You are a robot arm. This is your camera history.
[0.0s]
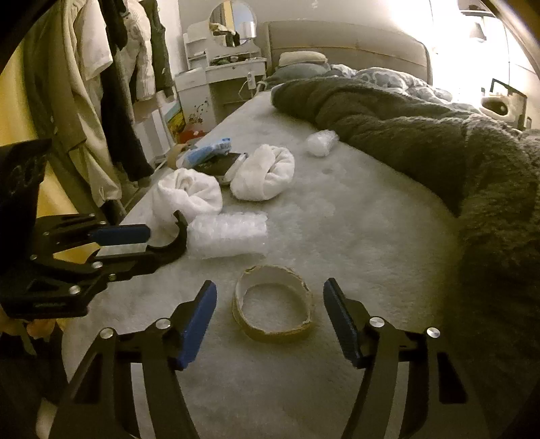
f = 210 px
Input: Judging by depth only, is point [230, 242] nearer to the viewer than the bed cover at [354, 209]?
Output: Yes.
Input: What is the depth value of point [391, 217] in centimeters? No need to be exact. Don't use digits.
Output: Seventeen centimetres.
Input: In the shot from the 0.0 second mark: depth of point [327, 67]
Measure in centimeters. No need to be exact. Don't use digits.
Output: One hundred three centimetres.
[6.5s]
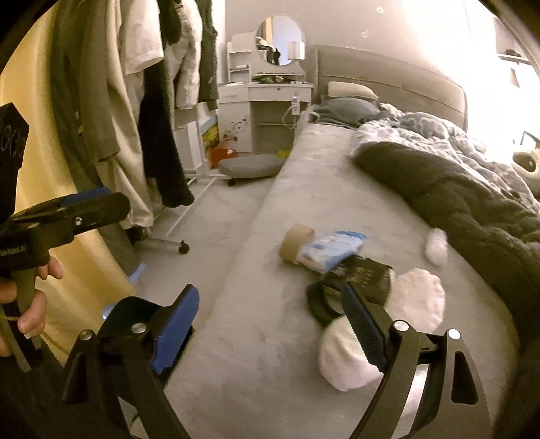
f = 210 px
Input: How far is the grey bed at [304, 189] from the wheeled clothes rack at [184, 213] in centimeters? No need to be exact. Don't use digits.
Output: Eighty-one centimetres.
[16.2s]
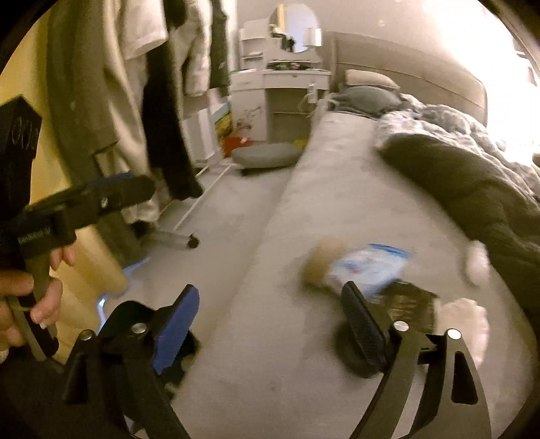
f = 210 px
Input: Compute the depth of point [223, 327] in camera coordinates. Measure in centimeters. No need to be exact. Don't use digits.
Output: Seventeen centimetres.
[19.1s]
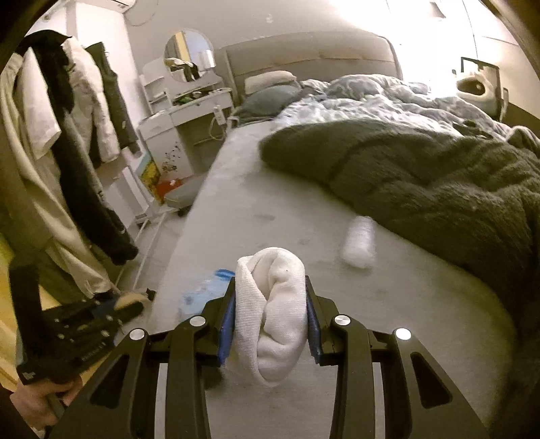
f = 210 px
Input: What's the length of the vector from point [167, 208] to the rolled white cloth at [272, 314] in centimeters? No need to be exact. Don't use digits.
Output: One hundred forty-five centimetres.
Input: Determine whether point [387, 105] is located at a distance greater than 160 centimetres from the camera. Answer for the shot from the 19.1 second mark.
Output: No.
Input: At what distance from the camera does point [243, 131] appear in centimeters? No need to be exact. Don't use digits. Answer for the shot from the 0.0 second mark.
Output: Forty-one centimetres.
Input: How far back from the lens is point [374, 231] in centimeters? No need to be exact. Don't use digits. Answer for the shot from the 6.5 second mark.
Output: Twenty-nine centimetres.
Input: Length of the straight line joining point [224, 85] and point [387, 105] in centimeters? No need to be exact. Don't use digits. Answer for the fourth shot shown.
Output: One hundred twenty-five centimetres.
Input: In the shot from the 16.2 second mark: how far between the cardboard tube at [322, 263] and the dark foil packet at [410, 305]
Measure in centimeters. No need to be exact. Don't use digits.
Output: Nine centimetres.
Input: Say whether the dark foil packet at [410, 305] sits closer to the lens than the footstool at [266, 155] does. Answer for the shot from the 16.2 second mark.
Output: Yes.
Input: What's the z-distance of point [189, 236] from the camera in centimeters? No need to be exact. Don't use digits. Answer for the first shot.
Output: Fifteen centimetres.
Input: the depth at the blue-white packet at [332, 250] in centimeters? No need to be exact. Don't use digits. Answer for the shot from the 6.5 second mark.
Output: Twenty-one centimetres.
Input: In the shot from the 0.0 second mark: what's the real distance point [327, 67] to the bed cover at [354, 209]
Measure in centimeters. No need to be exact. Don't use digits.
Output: One hundred thirty-six centimetres.
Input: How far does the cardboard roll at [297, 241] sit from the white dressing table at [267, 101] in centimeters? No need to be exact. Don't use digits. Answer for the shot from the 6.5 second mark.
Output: One hundred sixty-two centimetres.
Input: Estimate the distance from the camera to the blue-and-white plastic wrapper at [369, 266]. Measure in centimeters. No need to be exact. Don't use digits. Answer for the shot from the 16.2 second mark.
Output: Sixteen centimetres.
